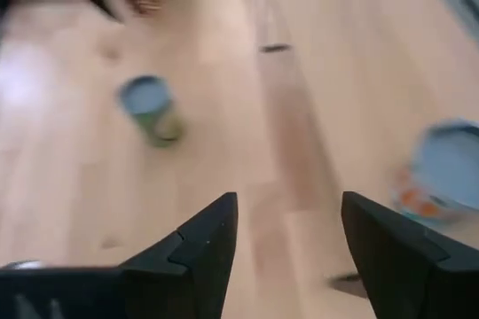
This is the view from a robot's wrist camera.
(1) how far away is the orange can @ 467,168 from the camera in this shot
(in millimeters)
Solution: about 187 mm
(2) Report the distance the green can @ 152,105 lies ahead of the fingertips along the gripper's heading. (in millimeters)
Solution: about 262 mm
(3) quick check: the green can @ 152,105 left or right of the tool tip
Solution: left
